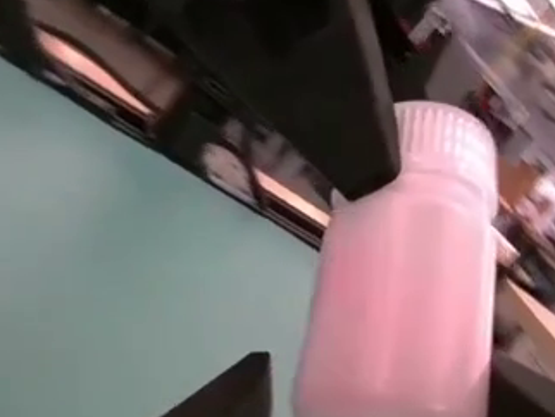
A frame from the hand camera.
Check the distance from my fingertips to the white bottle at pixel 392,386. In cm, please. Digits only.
1.5
